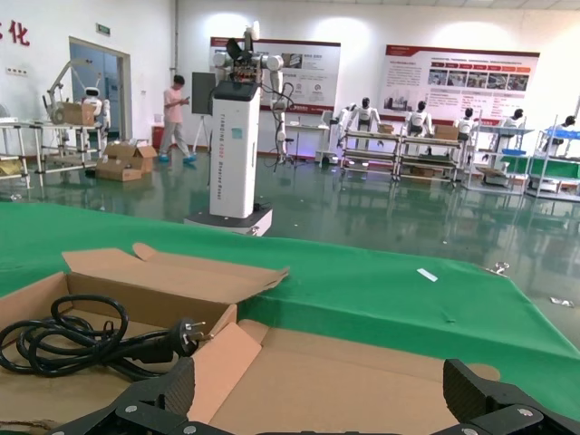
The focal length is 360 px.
(1) Quick one: the spot at 372,214 nearer the lens than the spot at 397,371? Return a boolean.
Solution: False
(2) Quick one: depth of the spot at 360,205?
Solution: It's 167.0 inches away.
(3) Who is nearer to the camera, the spot at 155,173 or the spot at 204,321?
Solution: The spot at 204,321 is closer.
(4) Please report the distance between the lens and the spot at 57,283.
Solution: Approximately 18.7 inches.
